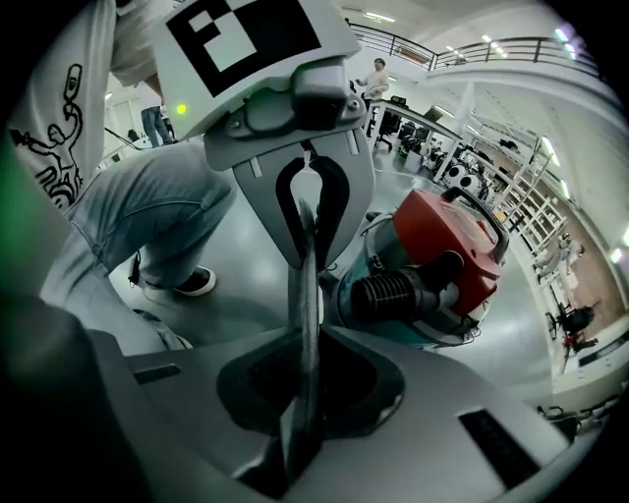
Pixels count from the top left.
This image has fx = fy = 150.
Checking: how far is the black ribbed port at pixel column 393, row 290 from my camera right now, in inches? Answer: In this image, the depth of the black ribbed port at pixel column 393, row 290 is roughly 5.3in.
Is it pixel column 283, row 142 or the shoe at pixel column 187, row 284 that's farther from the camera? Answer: For pixel column 283, row 142 versus the shoe at pixel column 187, row 284, the deeper object is the shoe at pixel column 187, row 284.
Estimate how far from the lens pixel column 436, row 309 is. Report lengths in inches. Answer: From the viewpoint of this photo, pixel column 436, row 309 is 5.6in away.
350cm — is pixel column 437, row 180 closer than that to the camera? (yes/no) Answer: yes
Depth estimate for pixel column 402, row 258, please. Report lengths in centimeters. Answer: In camera coordinates, pixel column 402, row 258 has a depth of 19.4cm.
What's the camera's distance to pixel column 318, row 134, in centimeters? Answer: Seen from the camera, pixel column 318, row 134 lies at a depth of 7.7cm.
